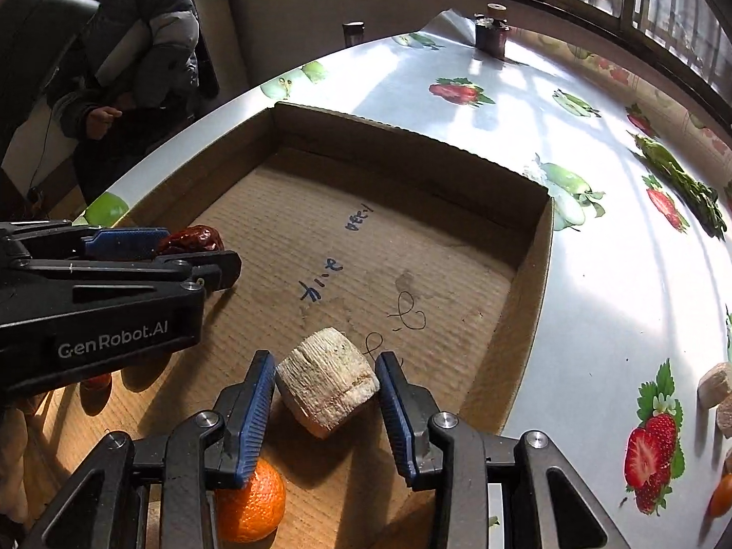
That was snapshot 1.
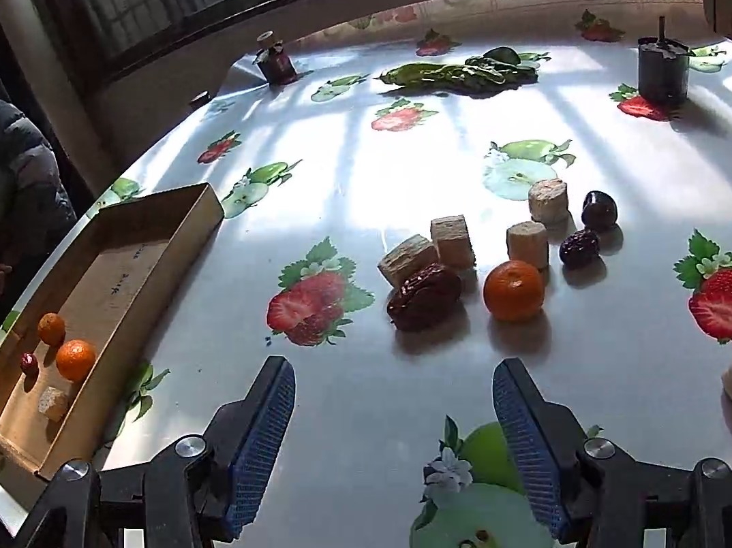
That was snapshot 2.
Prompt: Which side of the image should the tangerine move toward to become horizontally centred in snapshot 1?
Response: Right

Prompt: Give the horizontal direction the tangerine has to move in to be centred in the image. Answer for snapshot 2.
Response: Left

